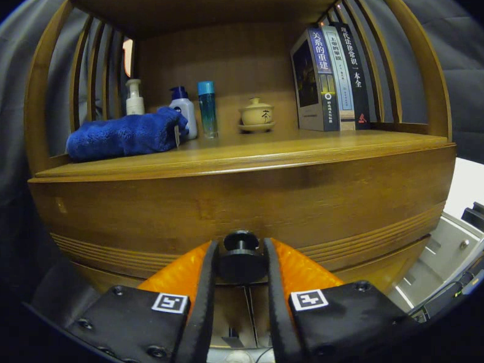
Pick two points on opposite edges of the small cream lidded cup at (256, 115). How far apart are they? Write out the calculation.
Physical span: about 7.1 cm
Edges: (240, 115), (272, 115)
Span in the image = 272 - 240 = 32 px
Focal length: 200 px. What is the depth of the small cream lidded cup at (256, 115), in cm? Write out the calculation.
Depth = focal length * physical span / span in the image = 200 * 7.1 / 32 = 44.4 cm
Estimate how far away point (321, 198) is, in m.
0.16
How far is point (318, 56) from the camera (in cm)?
31.6
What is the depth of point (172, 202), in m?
0.16
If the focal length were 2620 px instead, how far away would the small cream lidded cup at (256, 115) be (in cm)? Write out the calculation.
Depth = focal length * physical span / span in the image = 2620 * 7.1 / 32 = 581.3 cm
